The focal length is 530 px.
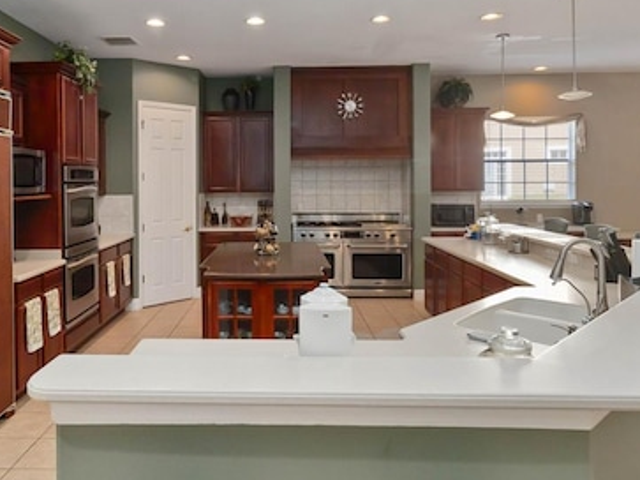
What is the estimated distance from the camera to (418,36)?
4994 millimetres

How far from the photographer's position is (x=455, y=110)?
675cm

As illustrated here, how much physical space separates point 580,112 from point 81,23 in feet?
20.3

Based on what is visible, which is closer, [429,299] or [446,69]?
[429,299]

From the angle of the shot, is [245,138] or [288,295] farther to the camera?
[245,138]

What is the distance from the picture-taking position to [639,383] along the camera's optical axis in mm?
1207

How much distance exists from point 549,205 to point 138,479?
710 centimetres

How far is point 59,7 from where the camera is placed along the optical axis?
12.6 ft

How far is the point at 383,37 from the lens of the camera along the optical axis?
500cm

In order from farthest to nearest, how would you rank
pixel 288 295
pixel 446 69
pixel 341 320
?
pixel 446 69
pixel 288 295
pixel 341 320

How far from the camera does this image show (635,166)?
24.1ft

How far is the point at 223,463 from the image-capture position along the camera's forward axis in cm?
125

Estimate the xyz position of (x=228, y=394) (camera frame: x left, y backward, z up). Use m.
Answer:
(0.20, -1.11, -0.32)

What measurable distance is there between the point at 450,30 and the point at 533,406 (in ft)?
14.4

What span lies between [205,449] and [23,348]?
2.48m

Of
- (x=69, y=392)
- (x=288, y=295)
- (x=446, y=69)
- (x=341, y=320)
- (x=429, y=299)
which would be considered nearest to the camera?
(x=69, y=392)

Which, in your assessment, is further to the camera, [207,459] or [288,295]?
[288,295]

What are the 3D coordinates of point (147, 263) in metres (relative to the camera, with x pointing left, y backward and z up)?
(1.96, -5.82, -0.26)

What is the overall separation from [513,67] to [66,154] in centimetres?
542

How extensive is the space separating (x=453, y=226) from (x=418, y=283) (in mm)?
981

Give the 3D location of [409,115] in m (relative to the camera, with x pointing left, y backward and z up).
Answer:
(-1.04, -6.34, 1.49)

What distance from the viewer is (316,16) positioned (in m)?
4.28

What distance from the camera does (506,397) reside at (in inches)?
44.7
